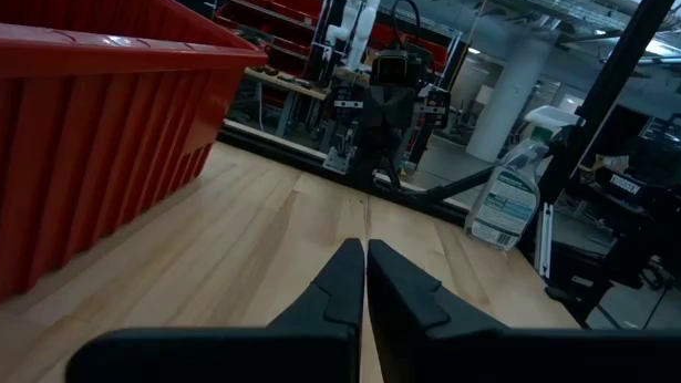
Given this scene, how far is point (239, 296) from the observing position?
331 millimetres

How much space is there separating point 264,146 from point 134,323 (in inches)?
20.32

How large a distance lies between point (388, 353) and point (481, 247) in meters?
0.641

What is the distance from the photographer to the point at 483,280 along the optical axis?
1.784ft

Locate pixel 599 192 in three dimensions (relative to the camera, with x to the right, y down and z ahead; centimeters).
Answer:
(48.4, 0.1, 66.5)

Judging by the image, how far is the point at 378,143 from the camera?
713mm

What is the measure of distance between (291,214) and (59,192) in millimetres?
307

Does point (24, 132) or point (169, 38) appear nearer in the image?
point (24, 132)

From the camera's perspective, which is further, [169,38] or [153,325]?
[169,38]

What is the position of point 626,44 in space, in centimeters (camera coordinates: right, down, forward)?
(47.7, -24.5, 59.7)

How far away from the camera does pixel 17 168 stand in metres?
0.201

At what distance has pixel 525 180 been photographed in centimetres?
66.7

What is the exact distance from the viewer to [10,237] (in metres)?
0.222

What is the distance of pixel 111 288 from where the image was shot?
287 millimetres

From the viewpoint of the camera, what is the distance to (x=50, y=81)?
0.630ft

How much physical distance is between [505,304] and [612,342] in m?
0.524

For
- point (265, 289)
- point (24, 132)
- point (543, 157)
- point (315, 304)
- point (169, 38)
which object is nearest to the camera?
point (315, 304)

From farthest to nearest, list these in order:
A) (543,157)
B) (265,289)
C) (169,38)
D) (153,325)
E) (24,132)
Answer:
(543,157) → (169,38) → (265,289) → (153,325) → (24,132)

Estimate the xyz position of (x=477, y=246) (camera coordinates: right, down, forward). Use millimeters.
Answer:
(257, 103, 669)

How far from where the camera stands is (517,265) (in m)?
0.652

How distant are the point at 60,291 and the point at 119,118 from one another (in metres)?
0.139

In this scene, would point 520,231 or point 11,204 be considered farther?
point 520,231

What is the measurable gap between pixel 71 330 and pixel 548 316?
1.844ft
